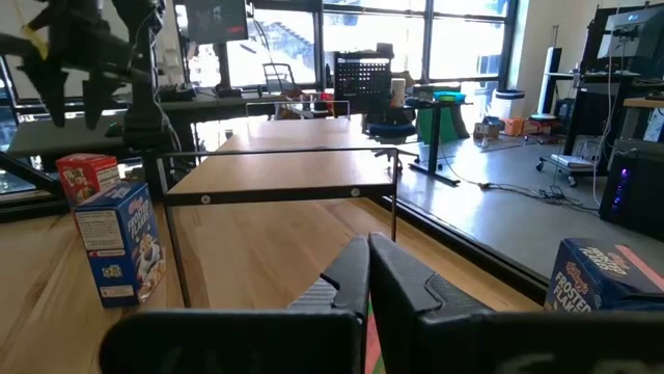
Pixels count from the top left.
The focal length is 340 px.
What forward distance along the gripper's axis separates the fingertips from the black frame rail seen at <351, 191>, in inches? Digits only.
7.0
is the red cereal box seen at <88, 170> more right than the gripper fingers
Nope
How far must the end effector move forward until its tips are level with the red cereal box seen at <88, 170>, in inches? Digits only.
11.5
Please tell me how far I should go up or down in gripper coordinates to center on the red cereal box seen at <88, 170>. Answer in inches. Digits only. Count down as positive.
2.6
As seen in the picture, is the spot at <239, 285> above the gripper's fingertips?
Nope
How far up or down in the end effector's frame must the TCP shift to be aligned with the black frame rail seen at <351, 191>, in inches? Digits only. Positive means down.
2.0
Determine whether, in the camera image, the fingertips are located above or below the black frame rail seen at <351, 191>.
Below
